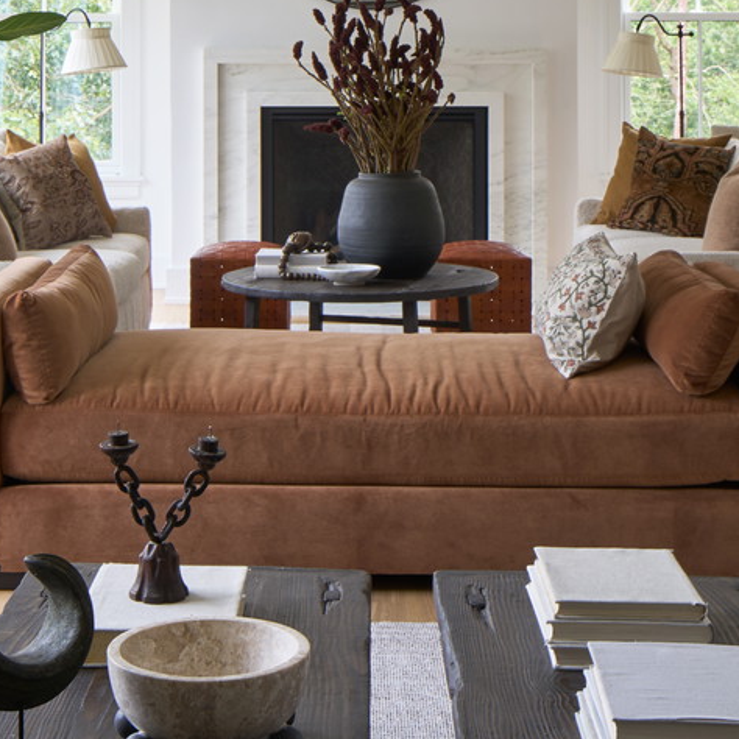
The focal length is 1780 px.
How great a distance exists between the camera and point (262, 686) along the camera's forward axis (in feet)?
6.25

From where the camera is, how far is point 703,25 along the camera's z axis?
9.21m

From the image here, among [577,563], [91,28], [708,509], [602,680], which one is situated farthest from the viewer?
[91,28]

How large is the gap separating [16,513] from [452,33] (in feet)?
17.4

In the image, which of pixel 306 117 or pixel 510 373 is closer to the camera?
pixel 510 373

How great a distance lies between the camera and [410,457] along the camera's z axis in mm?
3824

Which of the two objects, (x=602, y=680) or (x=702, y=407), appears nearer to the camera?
(x=602, y=680)

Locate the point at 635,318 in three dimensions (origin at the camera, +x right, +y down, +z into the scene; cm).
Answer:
(61, -12, 405)

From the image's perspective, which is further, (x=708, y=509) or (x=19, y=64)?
(x=19, y=64)

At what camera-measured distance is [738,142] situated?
7.24 m

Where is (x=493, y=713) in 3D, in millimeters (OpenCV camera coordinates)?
(149, 414, 2139)

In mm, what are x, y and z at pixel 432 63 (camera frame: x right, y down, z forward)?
(162, -783, 4555)

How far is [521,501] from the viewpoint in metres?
3.81

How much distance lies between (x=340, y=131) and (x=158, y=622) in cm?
285

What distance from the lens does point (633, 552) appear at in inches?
102

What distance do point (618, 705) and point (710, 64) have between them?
772cm

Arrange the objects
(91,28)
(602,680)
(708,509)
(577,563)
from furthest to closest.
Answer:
(91,28) > (708,509) > (577,563) > (602,680)

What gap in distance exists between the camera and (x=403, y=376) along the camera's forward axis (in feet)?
13.0

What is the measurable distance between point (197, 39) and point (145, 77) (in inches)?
29.9

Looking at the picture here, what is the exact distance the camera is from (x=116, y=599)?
2.39m

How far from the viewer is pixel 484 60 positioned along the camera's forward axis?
28.2ft

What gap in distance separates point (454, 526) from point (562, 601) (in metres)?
1.48

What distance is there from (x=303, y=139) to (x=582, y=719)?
681 cm
